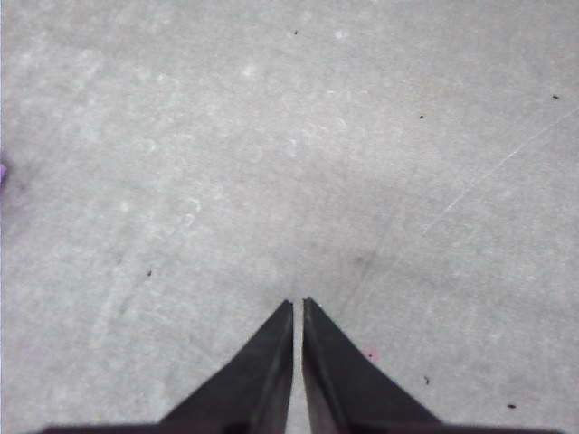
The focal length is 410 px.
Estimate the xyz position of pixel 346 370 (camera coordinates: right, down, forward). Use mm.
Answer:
(10, 31, 83)

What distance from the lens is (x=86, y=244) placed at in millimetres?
290

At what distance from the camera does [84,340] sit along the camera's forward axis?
0.267 m

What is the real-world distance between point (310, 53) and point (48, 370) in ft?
1.007

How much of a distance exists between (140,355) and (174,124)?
175mm

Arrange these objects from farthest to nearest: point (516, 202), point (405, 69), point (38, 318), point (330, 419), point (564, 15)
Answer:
point (564, 15)
point (405, 69)
point (516, 202)
point (38, 318)
point (330, 419)

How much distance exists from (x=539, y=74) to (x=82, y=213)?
1.254ft

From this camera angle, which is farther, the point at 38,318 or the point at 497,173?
the point at 497,173

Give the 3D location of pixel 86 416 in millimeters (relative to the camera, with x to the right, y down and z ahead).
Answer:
(-129, 122, 250)

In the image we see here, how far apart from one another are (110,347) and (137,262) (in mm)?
57

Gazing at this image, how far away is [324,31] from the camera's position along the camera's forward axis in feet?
1.194

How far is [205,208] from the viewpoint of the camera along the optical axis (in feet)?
0.989

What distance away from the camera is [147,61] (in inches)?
13.82

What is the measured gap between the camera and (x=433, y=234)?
29.4 centimetres

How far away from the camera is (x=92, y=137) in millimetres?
323

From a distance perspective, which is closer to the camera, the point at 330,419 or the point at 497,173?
the point at 330,419

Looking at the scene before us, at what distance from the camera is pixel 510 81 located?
1.129ft

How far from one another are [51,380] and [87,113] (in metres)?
0.200

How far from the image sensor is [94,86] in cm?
34.1

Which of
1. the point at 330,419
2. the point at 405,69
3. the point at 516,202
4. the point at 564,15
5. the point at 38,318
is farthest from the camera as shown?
the point at 564,15

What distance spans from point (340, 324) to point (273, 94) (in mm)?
191

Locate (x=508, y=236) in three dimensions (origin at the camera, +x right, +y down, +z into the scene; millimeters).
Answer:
(151, 15, 294)

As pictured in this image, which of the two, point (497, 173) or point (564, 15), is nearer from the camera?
point (497, 173)
